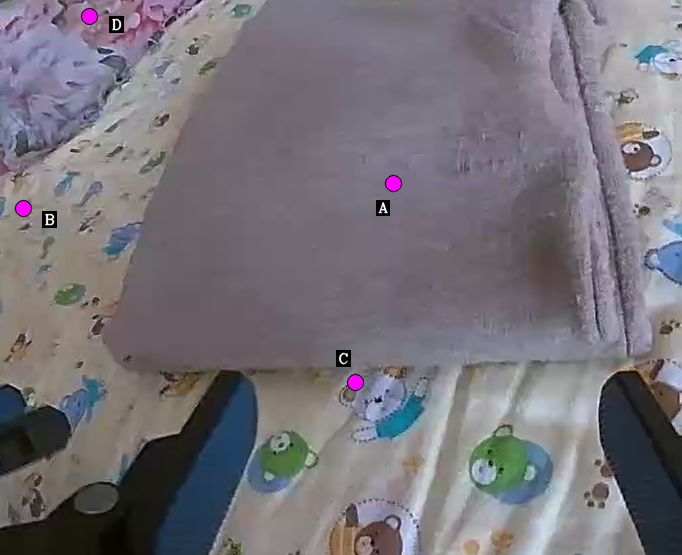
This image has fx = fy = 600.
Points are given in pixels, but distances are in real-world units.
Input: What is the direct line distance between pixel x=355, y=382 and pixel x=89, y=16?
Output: 59.4 centimeters
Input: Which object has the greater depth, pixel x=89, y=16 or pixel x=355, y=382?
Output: pixel x=89, y=16
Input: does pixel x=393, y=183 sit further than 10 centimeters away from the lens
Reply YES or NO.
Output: YES
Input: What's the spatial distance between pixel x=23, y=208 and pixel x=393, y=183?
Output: 46.2 centimeters
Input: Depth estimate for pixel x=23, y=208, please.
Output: 53.4 centimeters
